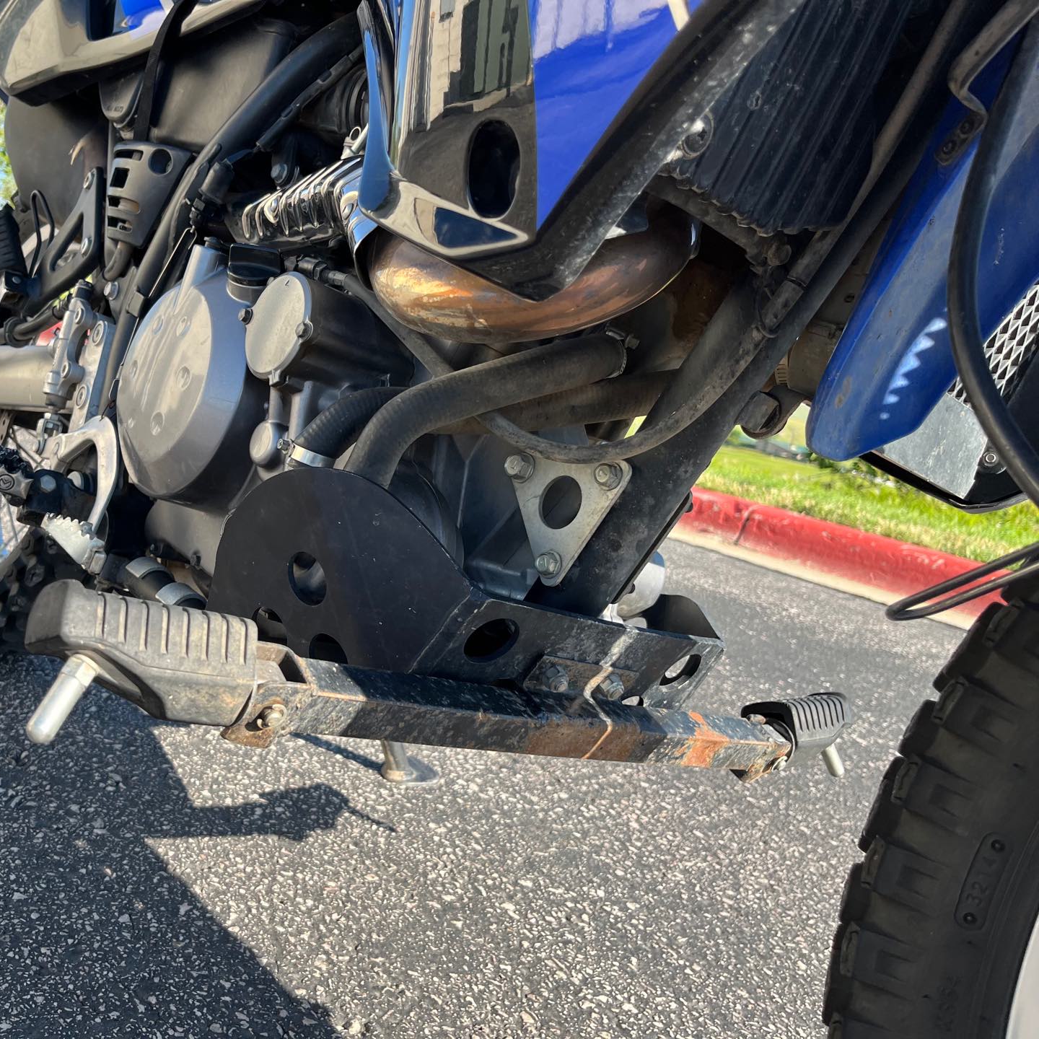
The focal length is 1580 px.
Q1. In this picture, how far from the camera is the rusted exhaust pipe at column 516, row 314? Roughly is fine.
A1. Around 31 in.

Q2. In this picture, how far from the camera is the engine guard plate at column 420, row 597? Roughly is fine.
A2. Around 34 in.

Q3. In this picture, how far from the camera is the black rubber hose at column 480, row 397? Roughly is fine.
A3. Around 34 in.

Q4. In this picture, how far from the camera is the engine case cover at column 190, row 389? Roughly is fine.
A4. Around 41 in.

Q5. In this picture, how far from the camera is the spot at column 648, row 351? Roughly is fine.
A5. Around 35 in.

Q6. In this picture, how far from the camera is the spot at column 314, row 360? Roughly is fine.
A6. Around 39 in.

